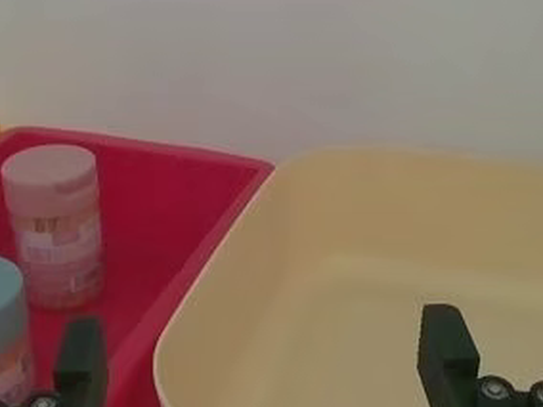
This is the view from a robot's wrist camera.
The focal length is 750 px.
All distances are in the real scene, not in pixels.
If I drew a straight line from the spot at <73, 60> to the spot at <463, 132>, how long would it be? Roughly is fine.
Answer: about 281 millimeters
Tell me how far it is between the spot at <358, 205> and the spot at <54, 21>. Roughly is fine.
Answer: about 263 millimeters
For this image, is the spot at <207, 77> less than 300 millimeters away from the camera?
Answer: no
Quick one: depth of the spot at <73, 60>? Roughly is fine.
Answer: about 544 millimeters
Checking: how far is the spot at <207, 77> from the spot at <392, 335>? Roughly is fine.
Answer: about 221 millimeters
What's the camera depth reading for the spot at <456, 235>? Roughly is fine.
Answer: about 440 millimeters
